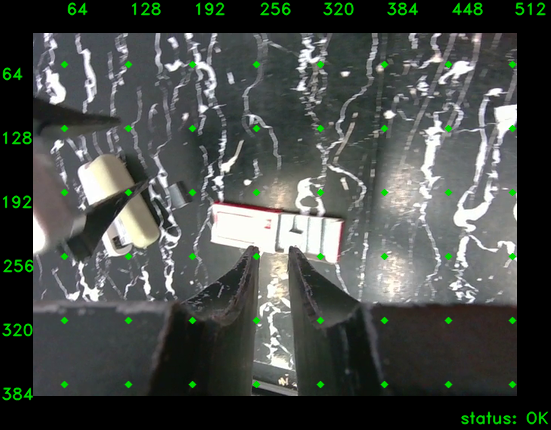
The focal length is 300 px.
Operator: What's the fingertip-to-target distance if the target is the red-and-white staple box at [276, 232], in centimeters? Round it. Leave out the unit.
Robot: 12
